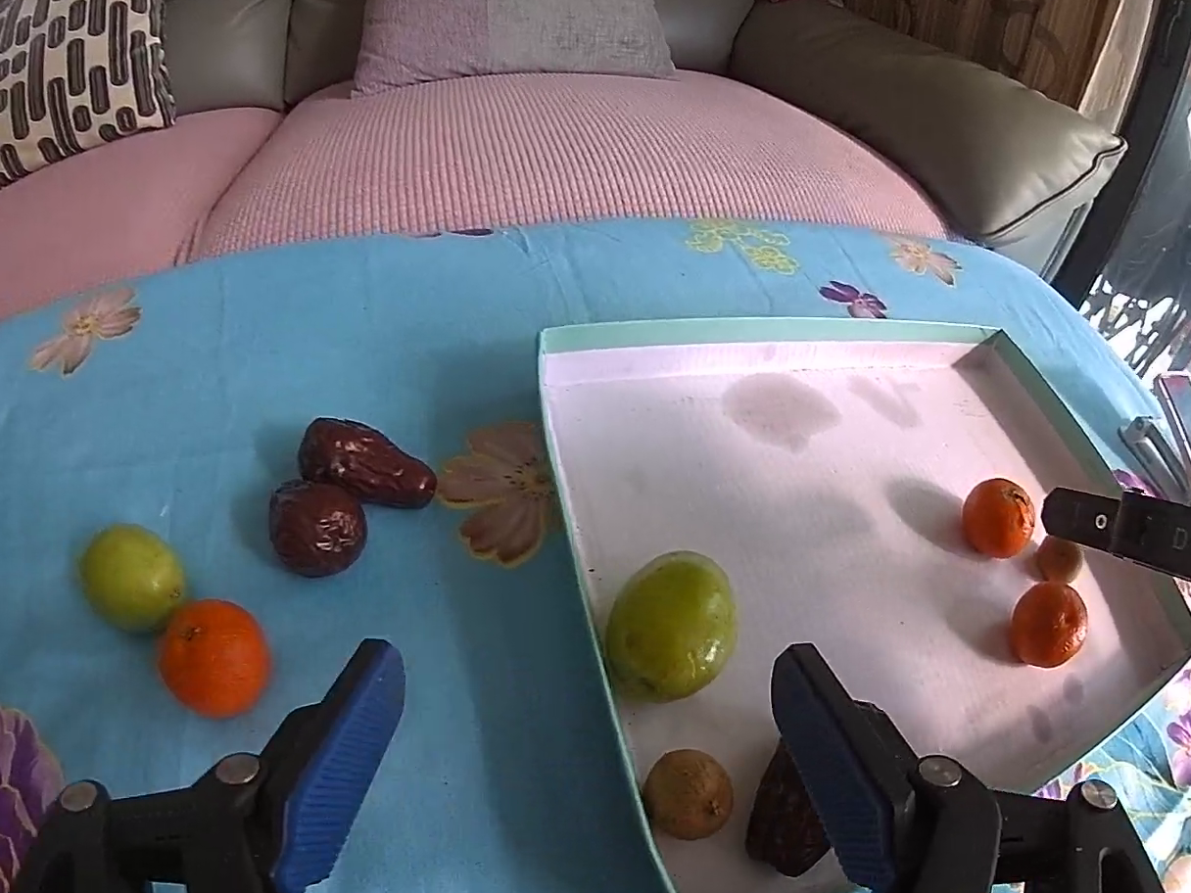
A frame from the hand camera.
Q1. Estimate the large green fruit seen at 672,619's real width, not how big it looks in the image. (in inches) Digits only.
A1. 1.5

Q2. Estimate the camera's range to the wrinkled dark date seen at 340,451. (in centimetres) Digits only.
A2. 20.8

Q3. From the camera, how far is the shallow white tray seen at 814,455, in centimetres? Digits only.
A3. 25.6

